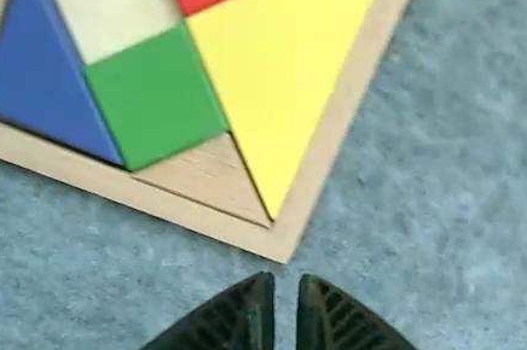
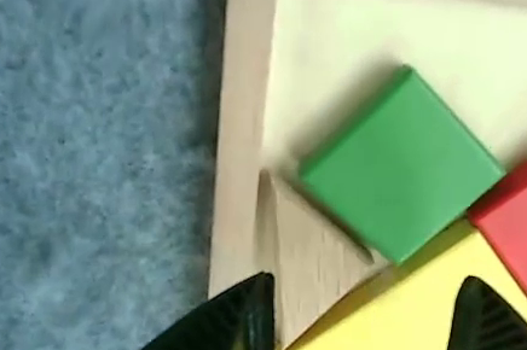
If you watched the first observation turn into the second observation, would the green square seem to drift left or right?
right
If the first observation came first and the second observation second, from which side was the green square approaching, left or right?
left
